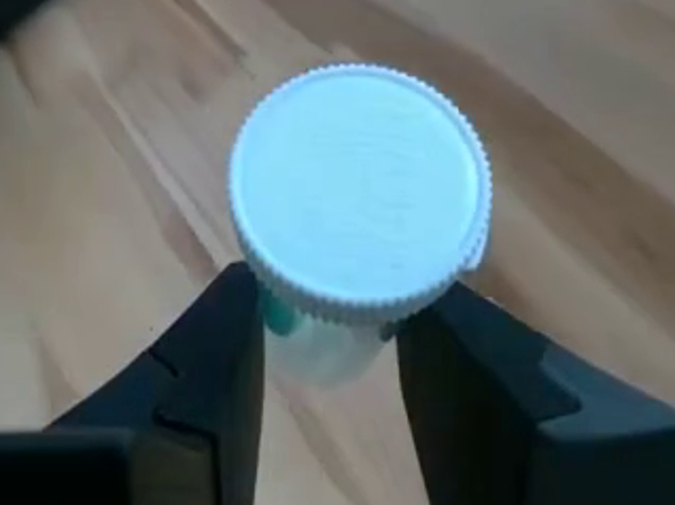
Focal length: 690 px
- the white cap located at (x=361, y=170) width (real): 2.6cm.
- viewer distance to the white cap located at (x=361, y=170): 7.0cm.
